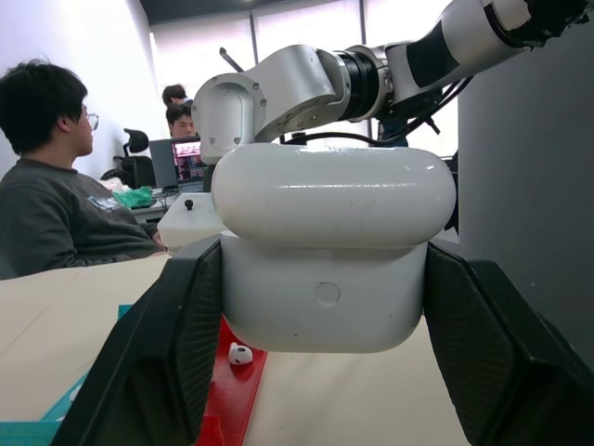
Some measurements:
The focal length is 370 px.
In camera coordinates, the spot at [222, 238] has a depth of 94 millimeters.
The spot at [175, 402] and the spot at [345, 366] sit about 307 millimeters from each other.
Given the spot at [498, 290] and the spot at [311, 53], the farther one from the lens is the spot at [311, 53].
